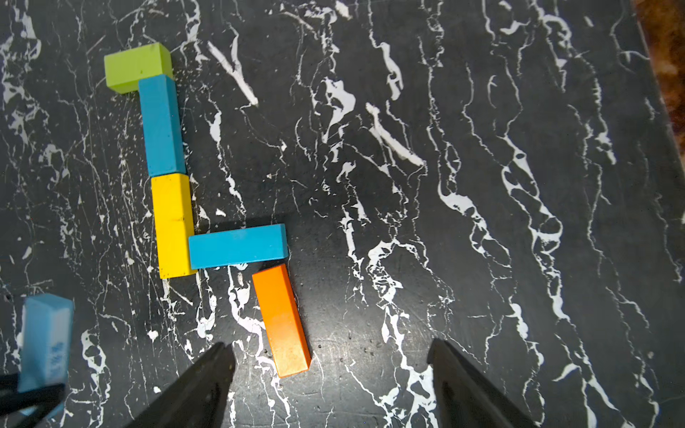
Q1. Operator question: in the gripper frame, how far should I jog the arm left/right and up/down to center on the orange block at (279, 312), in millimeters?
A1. 49 mm to the left; 79 mm down

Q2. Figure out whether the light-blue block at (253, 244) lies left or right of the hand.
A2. Left

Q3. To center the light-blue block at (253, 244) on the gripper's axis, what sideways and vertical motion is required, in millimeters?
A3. 73 mm to the left; 30 mm down

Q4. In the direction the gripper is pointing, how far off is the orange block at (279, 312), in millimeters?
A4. 93 mm

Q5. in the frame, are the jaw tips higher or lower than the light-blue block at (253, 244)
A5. Lower

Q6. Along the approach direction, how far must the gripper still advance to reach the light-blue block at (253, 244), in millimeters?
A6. 121 mm

